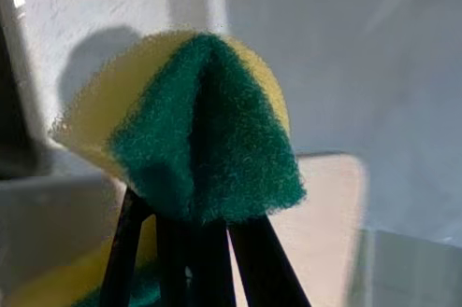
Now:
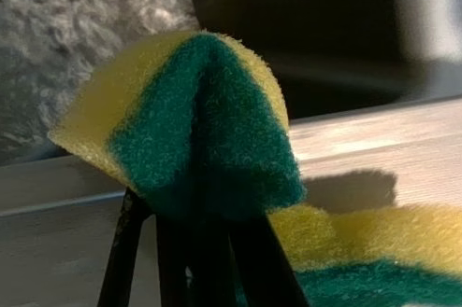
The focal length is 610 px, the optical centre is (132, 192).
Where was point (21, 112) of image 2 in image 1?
out of view
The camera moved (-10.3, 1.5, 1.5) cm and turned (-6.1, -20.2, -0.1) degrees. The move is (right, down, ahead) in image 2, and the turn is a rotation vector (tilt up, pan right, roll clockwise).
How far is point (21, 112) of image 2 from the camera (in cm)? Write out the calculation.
Match in image 1: out of view, so can't triangulate
Depth by eye ≈ 49.5 cm
